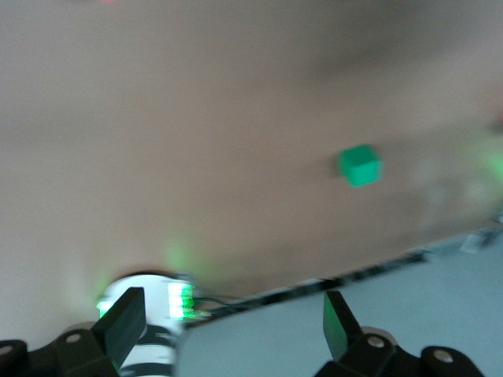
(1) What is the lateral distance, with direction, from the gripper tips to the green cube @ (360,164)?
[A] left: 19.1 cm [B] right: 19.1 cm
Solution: [B] right: 19.1 cm
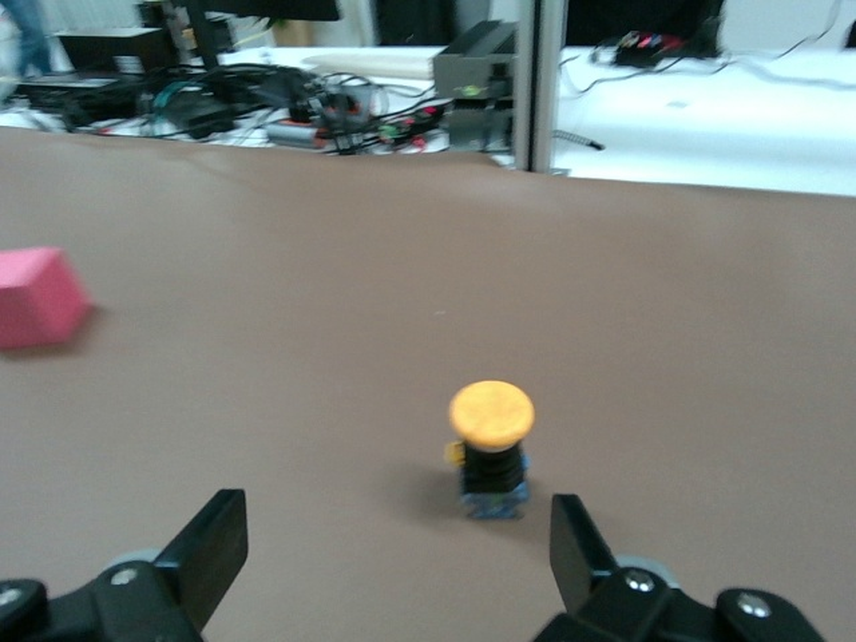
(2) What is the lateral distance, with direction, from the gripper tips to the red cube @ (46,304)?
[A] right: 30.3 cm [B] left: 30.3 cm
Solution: [B] left: 30.3 cm
